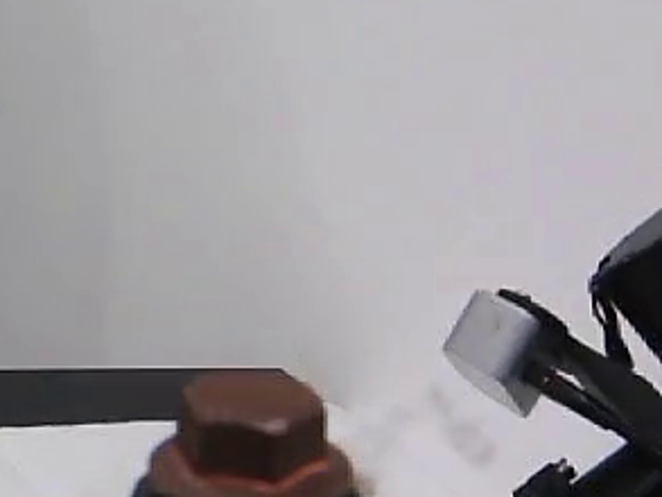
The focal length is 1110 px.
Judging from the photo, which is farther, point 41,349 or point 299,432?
point 41,349

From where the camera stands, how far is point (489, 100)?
815 mm

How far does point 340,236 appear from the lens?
901 millimetres

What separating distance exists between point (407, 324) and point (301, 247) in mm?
119

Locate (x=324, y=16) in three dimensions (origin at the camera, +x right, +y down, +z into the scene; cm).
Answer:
(-0.6, -18.8, 90.6)

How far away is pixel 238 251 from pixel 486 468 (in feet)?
0.938

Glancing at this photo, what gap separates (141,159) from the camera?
1.039m

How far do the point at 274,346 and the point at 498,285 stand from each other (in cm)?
22.2

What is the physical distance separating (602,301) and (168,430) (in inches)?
16.84

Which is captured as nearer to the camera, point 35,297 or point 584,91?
point 584,91

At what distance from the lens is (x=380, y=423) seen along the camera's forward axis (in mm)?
873

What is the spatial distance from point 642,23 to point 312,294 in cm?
33.2

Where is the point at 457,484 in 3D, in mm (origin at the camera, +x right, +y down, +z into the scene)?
(91, 173, 829)

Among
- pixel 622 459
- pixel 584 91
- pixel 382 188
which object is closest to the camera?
pixel 622 459

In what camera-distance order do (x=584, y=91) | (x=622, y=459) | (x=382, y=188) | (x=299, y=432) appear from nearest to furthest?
(x=299, y=432) < (x=622, y=459) < (x=584, y=91) < (x=382, y=188)

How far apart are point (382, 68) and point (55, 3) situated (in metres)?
0.418

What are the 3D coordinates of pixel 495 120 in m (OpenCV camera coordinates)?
(0.117, -0.091, 0.812)

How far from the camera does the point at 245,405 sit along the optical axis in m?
0.100

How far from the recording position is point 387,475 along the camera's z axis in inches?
32.61

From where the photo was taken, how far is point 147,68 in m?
1.032

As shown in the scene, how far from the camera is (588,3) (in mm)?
767

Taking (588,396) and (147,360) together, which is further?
(147,360)

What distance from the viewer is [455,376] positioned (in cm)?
83.5
